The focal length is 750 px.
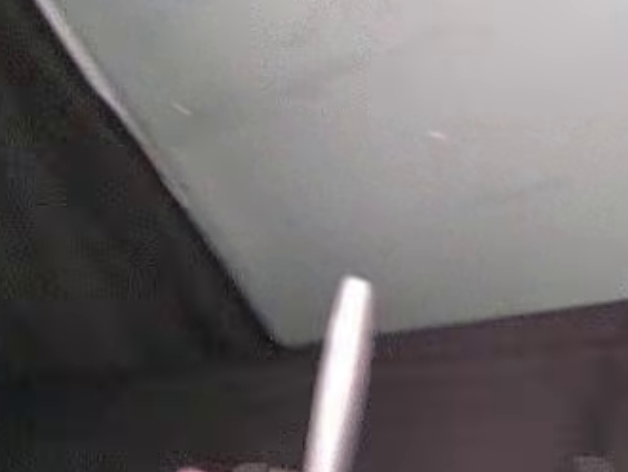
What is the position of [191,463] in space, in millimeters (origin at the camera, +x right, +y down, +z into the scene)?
(-89, 166, 562)

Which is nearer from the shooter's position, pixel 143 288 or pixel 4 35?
pixel 4 35

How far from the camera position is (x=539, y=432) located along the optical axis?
389 mm

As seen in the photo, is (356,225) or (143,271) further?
(143,271)

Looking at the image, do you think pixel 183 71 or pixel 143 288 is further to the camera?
pixel 143 288

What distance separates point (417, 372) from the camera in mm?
485

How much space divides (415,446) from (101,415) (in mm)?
387

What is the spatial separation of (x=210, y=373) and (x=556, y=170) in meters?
0.397

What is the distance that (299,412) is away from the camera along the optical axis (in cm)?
53.1

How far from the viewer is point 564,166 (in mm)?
747

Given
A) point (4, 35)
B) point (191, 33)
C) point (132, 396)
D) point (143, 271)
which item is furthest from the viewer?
point (143, 271)

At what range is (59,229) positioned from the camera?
40.14 inches

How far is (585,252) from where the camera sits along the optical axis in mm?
793

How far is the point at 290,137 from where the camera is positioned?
91.2cm

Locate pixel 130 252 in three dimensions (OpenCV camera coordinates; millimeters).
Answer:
(-250, 21, 1050)

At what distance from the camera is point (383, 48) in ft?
2.546

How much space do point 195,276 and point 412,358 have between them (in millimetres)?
603

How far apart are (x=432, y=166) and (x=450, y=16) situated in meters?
0.178

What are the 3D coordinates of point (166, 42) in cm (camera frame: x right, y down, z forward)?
(-17.9, -23.7, 92.4)

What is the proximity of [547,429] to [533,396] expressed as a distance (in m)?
0.026

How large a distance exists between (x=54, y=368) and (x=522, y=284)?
62.6 centimetres

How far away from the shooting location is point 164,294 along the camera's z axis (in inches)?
42.06

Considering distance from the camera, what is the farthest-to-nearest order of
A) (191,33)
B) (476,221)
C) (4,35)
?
(4,35) → (191,33) → (476,221)
